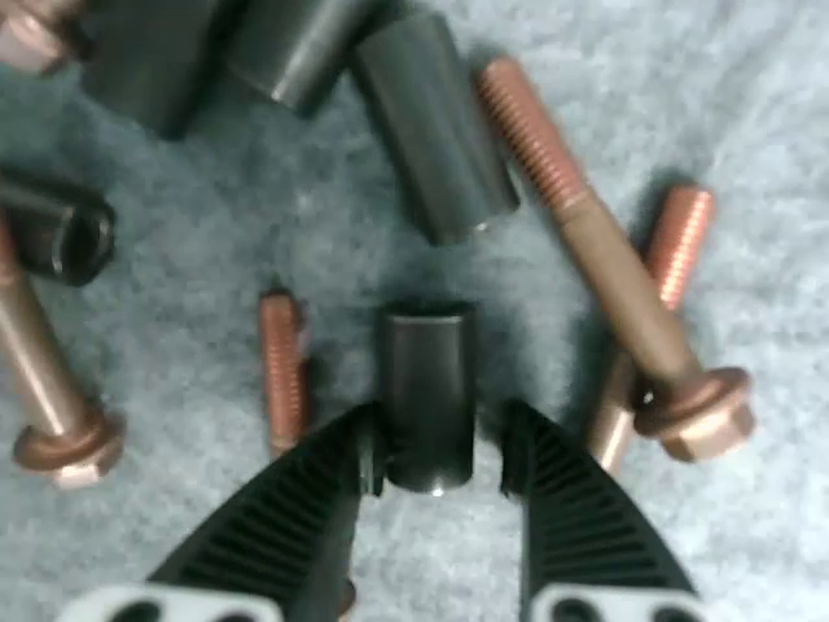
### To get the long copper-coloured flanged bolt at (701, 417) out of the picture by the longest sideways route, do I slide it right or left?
left

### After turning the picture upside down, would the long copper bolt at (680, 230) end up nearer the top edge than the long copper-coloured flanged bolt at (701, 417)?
no

